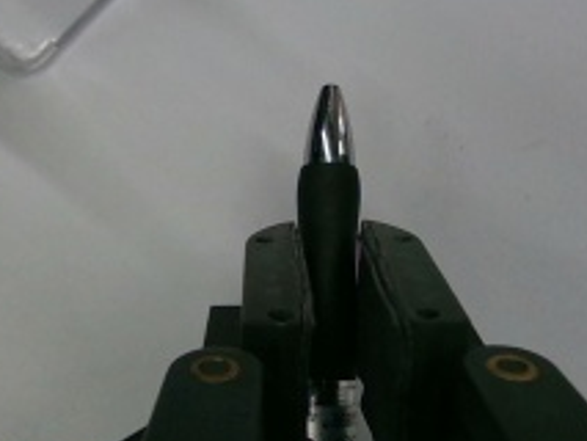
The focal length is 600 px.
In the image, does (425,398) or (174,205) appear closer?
(425,398)

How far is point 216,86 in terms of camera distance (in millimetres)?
152

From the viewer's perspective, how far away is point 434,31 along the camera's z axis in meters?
0.154

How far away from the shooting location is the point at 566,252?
0.135 m

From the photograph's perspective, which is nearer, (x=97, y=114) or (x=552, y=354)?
(x=552, y=354)

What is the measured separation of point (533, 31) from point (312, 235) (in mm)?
97

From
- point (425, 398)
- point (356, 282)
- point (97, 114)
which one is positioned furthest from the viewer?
point (97, 114)

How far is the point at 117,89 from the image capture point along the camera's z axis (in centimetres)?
15.4

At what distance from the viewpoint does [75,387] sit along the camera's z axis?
131 millimetres

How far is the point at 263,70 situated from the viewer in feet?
0.503

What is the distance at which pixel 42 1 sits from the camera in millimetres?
163

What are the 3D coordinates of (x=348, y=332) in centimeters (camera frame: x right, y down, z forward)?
(0.8, 1.7, 9.1)

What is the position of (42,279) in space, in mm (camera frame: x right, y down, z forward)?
(-59, 14, 139)

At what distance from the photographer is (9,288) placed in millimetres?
139

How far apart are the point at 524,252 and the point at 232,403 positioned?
0.312 feet

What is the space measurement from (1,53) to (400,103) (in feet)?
0.347

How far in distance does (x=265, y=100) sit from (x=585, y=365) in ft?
0.311
